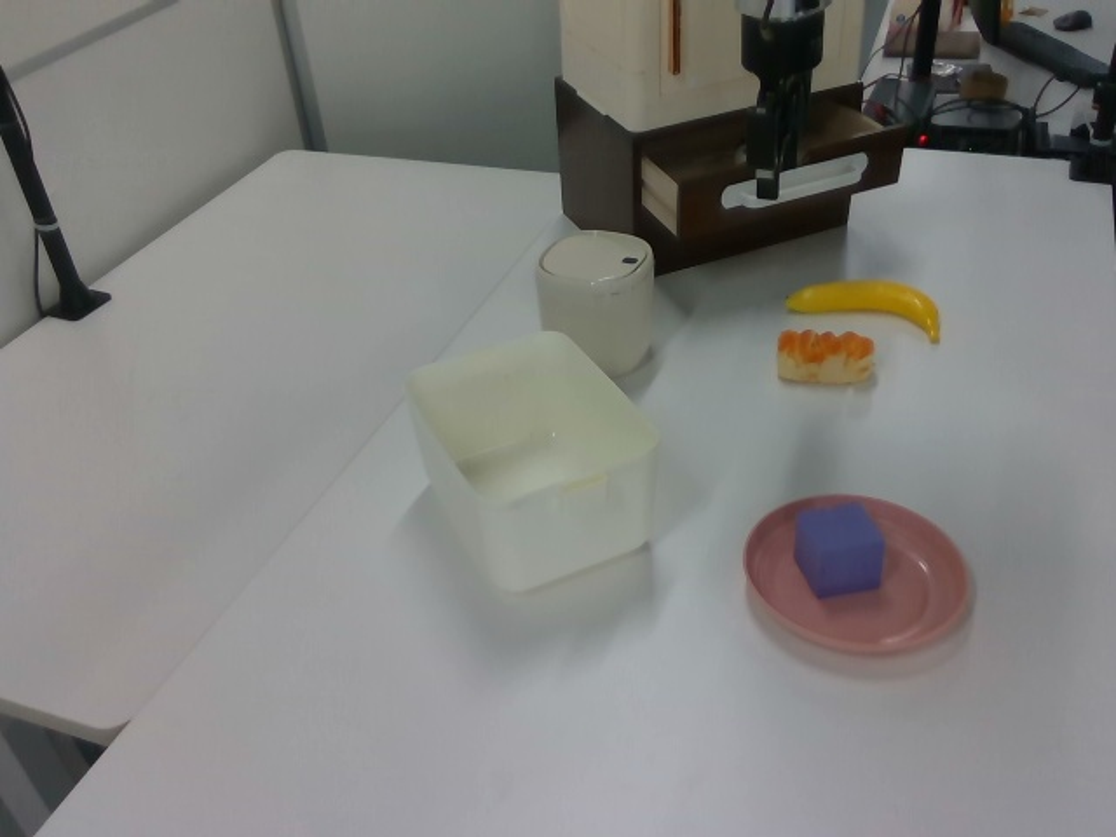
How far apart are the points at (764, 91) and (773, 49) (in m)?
0.040
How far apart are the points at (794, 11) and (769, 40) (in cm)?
3.8
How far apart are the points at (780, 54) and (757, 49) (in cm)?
2.2
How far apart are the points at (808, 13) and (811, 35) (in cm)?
2.7
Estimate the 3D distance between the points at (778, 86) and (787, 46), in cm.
3.8
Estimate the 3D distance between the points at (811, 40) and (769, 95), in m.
0.059
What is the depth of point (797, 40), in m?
0.959
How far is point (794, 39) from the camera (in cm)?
95.8
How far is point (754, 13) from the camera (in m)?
0.950
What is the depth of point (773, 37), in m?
0.973
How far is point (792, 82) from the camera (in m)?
1.019
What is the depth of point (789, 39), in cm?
95.8
